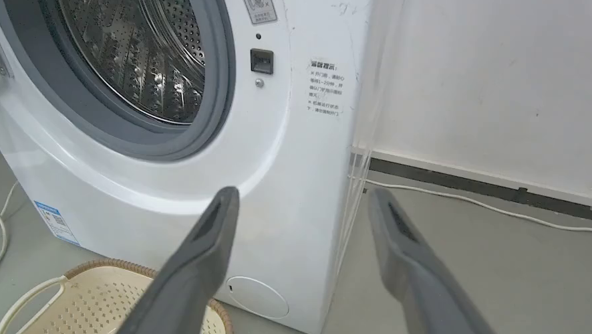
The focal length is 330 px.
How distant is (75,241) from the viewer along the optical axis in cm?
67.6

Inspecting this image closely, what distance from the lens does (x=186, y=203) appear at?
47.6 cm

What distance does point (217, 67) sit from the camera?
33.2cm

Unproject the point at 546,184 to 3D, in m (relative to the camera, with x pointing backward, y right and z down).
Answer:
(-0.812, 0.633, 0.043)

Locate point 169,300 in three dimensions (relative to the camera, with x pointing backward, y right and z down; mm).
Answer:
(-68, -27, 28)

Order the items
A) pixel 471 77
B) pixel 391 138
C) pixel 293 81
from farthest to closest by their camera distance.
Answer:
pixel 391 138 → pixel 471 77 → pixel 293 81

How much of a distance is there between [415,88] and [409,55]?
0.080 m

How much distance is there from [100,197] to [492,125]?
0.845 meters

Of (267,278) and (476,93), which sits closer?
(267,278)

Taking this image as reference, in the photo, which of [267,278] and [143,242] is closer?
[267,278]

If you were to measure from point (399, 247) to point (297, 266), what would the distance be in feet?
1.245

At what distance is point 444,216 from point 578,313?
322 millimetres

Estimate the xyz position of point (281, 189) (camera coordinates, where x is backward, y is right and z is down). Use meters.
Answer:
(-0.372, -0.017, 0.025)

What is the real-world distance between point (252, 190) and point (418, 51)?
1.850 ft

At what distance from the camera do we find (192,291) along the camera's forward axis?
0.237 ft

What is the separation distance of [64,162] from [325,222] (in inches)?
17.16

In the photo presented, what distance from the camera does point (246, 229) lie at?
1.438 feet

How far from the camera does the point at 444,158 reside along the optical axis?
2.840 feet

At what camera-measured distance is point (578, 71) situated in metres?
0.662

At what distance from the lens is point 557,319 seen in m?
0.612

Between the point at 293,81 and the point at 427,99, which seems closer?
the point at 293,81

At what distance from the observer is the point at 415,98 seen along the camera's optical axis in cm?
80.4

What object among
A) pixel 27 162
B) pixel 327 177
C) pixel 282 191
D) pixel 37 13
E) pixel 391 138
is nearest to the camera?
pixel 327 177
